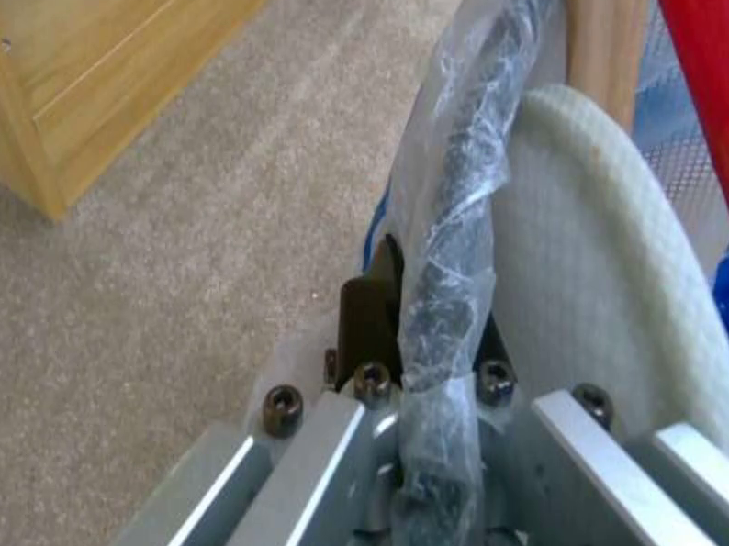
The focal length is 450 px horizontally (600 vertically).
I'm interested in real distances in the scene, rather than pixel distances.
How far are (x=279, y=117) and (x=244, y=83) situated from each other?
0.198 ft

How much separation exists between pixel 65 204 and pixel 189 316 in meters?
0.150

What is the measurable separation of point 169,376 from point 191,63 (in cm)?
29.5

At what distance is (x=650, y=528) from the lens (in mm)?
65

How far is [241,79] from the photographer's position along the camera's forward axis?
0.560 meters

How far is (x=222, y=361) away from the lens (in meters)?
0.404

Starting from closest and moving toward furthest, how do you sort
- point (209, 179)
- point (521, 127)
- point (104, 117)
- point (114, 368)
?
1. point (521, 127)
2. point (114, 368)
3. point (104, 117)
4. point (209, 179)

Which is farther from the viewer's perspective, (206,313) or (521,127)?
(206,313)

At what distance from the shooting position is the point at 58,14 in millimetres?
412

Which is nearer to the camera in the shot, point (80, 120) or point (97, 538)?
point (97, 538)

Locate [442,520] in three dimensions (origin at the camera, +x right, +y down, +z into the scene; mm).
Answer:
(17, 40, 96)

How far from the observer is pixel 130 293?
1.347 ft

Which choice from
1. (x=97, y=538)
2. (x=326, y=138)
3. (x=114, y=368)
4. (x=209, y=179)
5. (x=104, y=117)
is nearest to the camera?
(x=97, y=538)

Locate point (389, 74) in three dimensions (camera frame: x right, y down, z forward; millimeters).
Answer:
(35, -211, 633)

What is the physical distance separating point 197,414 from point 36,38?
29.3cm

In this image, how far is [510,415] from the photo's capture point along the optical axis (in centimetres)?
10.2

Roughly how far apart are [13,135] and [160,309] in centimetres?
15.5

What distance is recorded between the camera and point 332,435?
8.4 cm

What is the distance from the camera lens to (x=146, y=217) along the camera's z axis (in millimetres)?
447

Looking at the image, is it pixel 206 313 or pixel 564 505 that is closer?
pixel 564 505

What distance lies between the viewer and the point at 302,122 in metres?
0.552

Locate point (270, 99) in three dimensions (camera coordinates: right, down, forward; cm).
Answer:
(-11.9, -16.3, 55.6)

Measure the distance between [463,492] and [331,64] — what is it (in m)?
0.575
